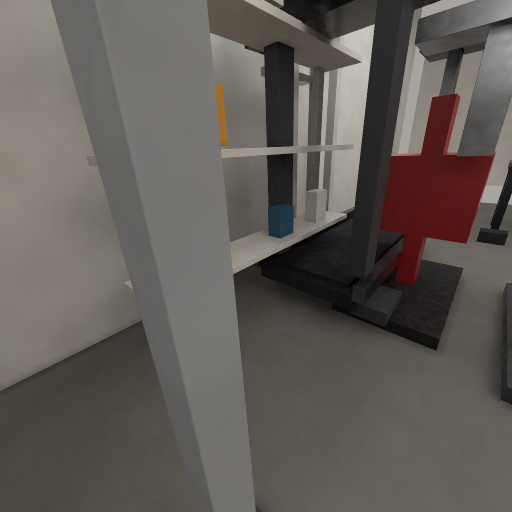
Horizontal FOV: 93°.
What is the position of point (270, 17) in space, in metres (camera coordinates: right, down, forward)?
(0.063, -1.035, 1.058)

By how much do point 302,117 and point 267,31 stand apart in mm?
1326

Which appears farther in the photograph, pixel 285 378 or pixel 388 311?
pixel 388 311

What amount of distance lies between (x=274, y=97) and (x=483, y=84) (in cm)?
96.0

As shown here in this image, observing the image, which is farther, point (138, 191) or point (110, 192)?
point (110, 192)

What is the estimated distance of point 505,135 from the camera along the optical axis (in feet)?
17.76

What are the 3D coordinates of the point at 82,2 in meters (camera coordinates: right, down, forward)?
(-0.077, -0.112, 0.108)

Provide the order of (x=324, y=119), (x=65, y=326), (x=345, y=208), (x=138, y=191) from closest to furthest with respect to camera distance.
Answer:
(x=138, y=191) < (x=65, y=326) < (x=324, y=119) < (x=345, y=208)

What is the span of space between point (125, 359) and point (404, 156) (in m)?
2.05

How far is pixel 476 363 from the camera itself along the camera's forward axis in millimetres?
1211

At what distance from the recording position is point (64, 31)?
13.0cm

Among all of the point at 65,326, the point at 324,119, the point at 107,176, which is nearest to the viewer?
the point at 107,176

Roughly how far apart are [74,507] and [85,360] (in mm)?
715

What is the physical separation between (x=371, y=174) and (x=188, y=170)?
4.107 ft

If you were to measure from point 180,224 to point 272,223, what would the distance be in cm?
146.3

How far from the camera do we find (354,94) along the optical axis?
3059 mm

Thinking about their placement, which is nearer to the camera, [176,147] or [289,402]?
[176,147]

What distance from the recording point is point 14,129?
40.44 inches

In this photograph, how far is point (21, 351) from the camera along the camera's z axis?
48.06 inches

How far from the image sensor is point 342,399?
3.518 feet

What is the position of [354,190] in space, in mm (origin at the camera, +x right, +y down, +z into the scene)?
(1518, -1010, 3758)

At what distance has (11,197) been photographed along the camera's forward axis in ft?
3.50

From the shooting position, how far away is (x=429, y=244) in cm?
264.9
